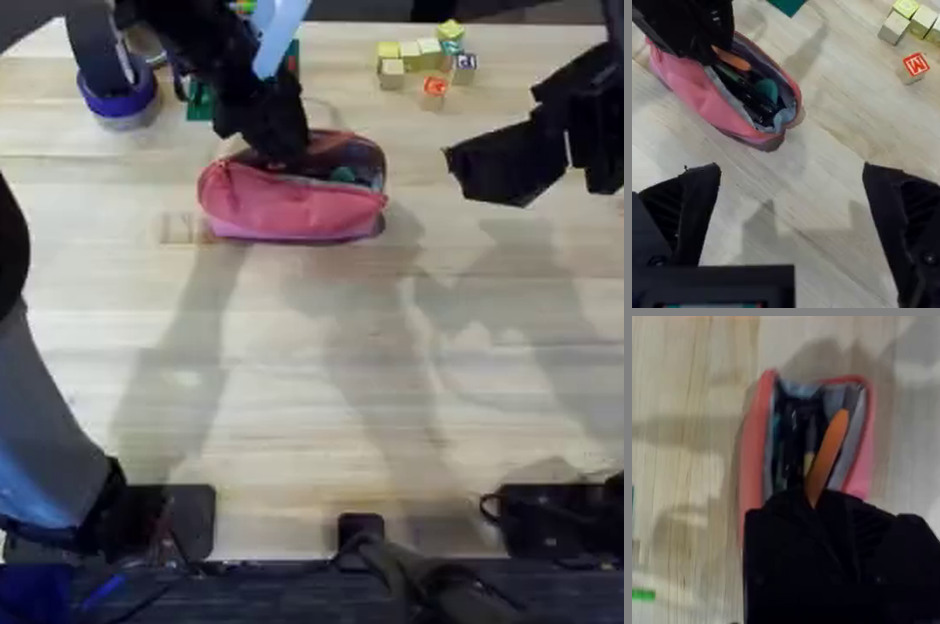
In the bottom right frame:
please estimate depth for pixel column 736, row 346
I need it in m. About 0.301 m
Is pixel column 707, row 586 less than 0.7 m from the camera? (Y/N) Y
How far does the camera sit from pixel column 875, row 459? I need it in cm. About 32.6 cm
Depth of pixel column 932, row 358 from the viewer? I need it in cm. About 33.6 cm
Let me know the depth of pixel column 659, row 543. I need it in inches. About 11.4 in
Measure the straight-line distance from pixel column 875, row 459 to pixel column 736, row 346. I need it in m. About 0.175 m
